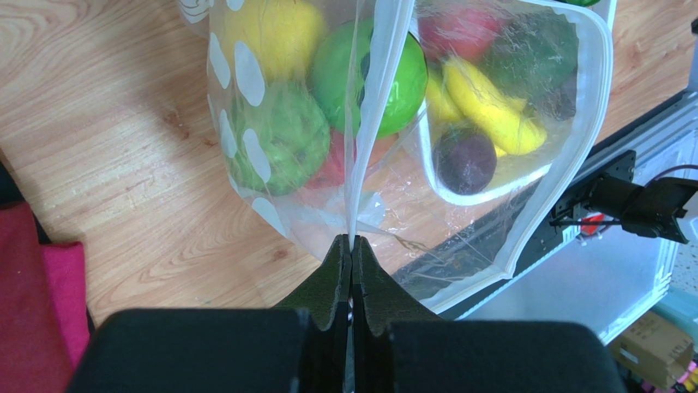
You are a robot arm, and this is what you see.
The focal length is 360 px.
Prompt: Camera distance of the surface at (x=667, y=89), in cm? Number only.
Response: 60.1

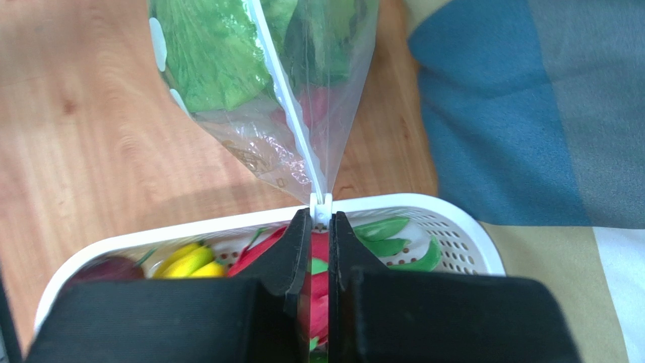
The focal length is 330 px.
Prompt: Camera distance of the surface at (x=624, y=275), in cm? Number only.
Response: 16.6

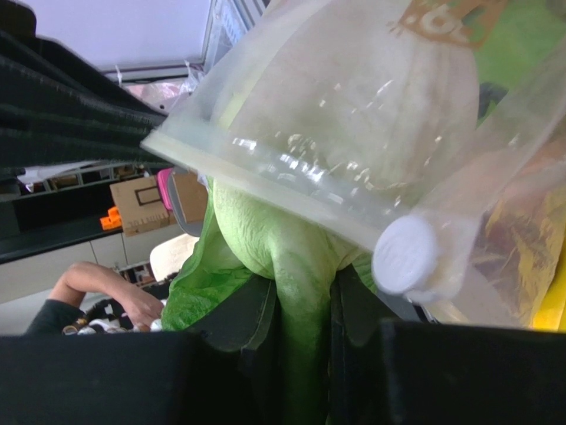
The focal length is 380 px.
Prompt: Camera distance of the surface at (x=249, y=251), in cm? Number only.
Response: 10.8

